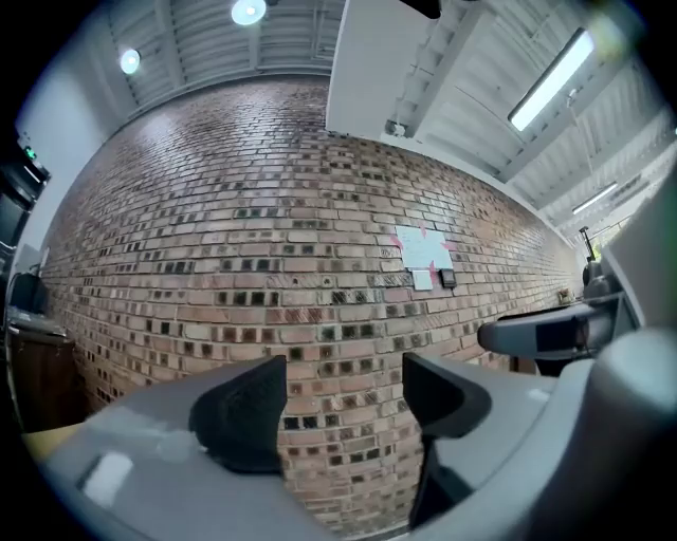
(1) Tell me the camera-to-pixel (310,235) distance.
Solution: It's 24.4 inches away.
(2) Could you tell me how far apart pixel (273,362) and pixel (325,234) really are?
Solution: Roughly 23.5 inches.
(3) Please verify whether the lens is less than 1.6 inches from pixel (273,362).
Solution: No
